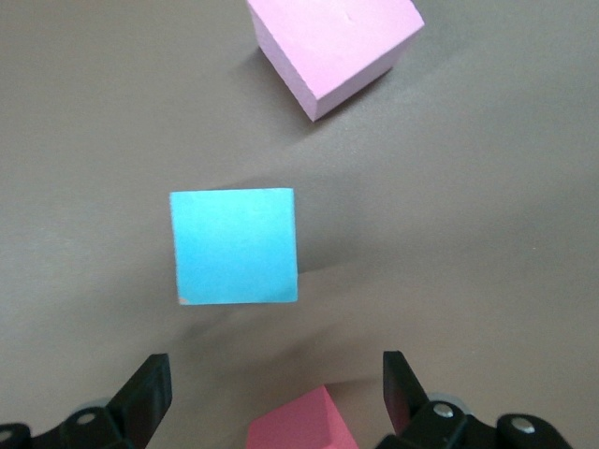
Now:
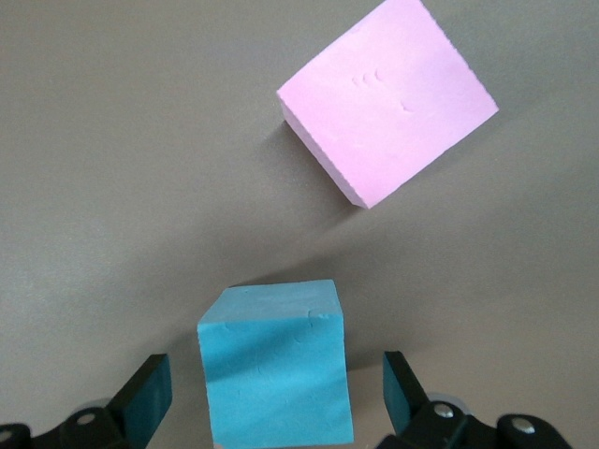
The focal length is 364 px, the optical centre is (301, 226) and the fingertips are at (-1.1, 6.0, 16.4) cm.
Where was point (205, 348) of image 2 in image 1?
[175, 213]
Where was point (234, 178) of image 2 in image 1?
[211, 95]
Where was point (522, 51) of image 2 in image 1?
out of view
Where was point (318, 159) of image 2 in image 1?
[281, 73]
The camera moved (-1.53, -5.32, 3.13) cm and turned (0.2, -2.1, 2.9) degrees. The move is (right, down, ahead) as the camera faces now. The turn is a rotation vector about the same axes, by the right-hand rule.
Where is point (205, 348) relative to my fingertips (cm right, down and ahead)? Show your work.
In image 1: (175, 213)
Lens distortion: small
Corrected for the turn = (175, 213) rotated by (-0.2, 2.1, -2.9) degrees = (189, 220)
Disparity in y = 220 - 348 = -128 px
Pixels from centre = 220 - 226 = -6 px
Depth = (focal length * move down - pixels from centre * move ahead) / disparity = (364 * (-5.32) - (-6) * 3.13) / (-128) = (-1936.48 - (-18.78)) / (-128) = -1917.7 / (-128) = 15.0 cm
Right of the camera = (x - centre x) * depth / focal length = (205 - 301) * 15.0 / 364 = -4.0 cm
Down from the camera = (y - centre y) * depth / focal length = (348 - 226) * 15.0 / 364 = 5.0 cm
Offset = (right, down, depth) - fingertips = (-4.0, 5.0, 15.0) - (-1.1, 6.0, 16.4) = (-2.9, -1.0, -1.4) cm
Is that point where the fingertips would close? maybe
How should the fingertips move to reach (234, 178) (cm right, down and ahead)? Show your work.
In image 1: (211, 95)
Lens distortion: small
Corrected for the turn = (211, 95) rotated by (-0.2, 2.1, -2.9) degrees = (219, 102)
Disparity in y = 102 - 178 = -76 px
Pixels from centre = 102 - 226 = -124 px
Depth = (focal length * move down - pixels from centre * move ahead) / disparity = (364 * (-5.32) - (-124) * 3.13) / (-76) = (-1936.48 - (-388.12)) / (-76) = -1548.36 / (-76) = 20.4 cm
Right of the camera = (x - centre x) * depth / focal length = (234 - 301) * 20.4 / 364 = -3.8 cm
Down from the camera = (y - centre y) * depth / focal length = (178 - 226) * 20.4 / 364 = -2.7 cm
Offset = (right, down, depth) - fingertips = (-3.8, -2.7, 20.4) - (-1.1, 6.0, 16.4) = (-2.7, -8.7, 4.0) cm
Is that point where the fingertips would close? no
